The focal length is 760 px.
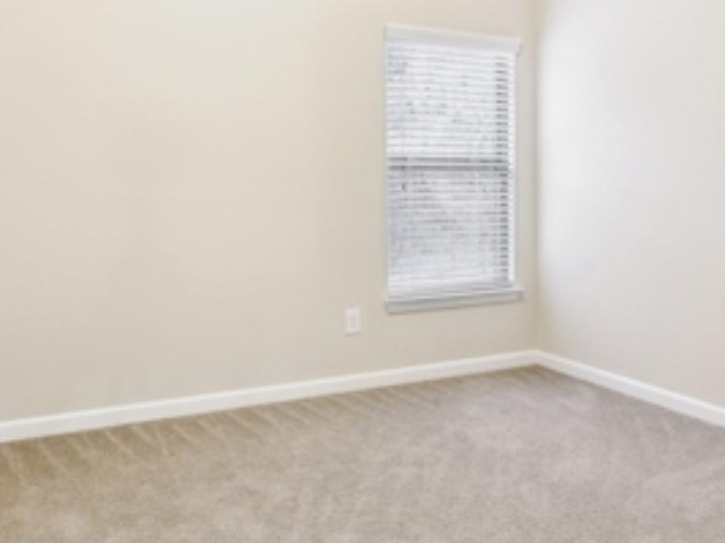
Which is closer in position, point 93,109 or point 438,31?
point 93,109

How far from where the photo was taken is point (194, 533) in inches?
94.4

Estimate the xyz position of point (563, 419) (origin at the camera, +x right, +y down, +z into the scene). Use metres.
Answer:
(0.91, 0.66, 3.51)

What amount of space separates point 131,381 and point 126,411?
5.2 inches

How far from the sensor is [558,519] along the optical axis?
2.47 m

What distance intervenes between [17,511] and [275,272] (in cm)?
160

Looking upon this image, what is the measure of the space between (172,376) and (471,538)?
176 centimetres

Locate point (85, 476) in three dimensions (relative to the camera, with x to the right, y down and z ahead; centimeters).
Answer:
(-103, 75, 287)

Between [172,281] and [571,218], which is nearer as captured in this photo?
[172,281]

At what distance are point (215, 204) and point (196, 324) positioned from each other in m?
0.57

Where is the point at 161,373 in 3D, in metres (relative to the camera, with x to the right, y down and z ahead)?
(-0.93, 0.46, 3.55)

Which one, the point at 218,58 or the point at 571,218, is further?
the point at 571,218

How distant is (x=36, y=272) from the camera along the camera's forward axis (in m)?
3.25

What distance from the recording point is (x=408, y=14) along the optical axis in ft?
13.0

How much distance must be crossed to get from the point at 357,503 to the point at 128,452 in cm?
106

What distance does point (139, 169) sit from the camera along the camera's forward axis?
3399 millimetres

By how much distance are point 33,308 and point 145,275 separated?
19.0 inches

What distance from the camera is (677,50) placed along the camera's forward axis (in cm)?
343

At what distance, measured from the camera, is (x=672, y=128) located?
3505 millimetres

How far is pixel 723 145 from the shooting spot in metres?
3.28

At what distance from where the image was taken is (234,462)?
300 cm
